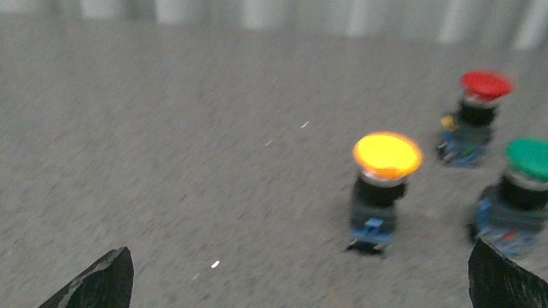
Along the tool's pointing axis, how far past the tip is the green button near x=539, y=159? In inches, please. It's 5.2 in.
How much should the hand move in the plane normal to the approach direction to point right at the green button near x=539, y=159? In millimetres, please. The in-plane displacement from the gripper axis to the green button near x=539, y=159 amounts to 158 mm to the right and 44 mm down.
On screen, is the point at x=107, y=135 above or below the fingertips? In the camera image, the point at x=107, y=135 is above the fingertips.
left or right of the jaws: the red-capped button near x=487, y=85 Easy: right.
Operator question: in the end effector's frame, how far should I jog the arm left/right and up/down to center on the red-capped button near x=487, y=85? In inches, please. Move the gripper 6.7 in to the right and 1.2 in down.
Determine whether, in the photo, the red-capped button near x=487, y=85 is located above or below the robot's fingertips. The red-capped button near x=487, y=85 appears above the robot's fingertips in the photo.
